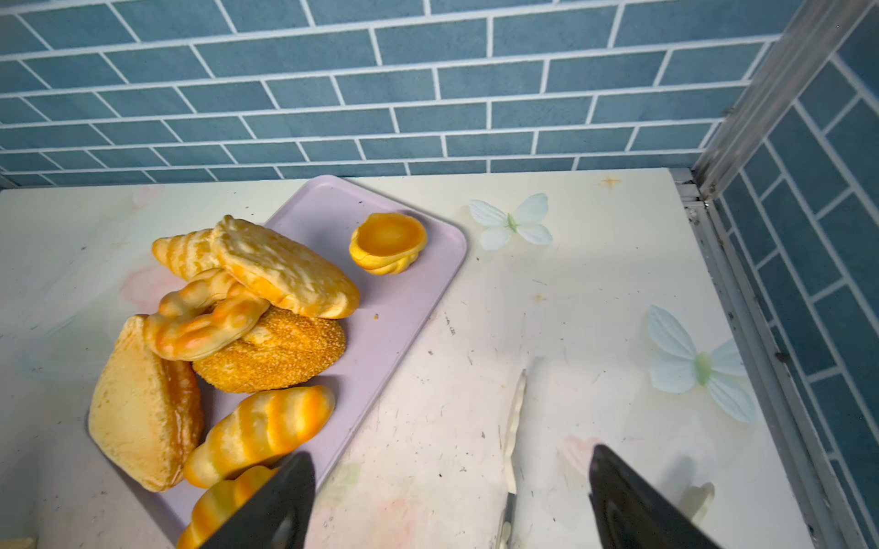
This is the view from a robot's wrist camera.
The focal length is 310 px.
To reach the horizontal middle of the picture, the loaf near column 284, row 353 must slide right.
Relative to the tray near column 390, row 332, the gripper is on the right.
